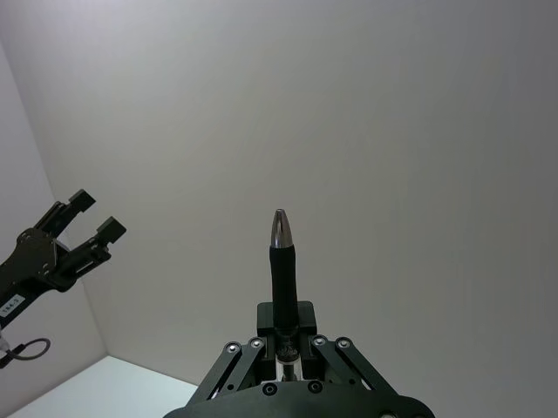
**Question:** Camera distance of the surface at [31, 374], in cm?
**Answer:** 76.4 cm.

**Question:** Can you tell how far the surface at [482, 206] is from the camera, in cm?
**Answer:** 29.7 cm.

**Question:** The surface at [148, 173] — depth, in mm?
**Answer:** 567 mm.

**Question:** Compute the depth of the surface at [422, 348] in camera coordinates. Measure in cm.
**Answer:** 37.8 cm.

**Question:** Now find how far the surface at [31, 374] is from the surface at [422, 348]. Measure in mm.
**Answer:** 838 mm.

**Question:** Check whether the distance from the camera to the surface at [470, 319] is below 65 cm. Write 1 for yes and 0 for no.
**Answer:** 1

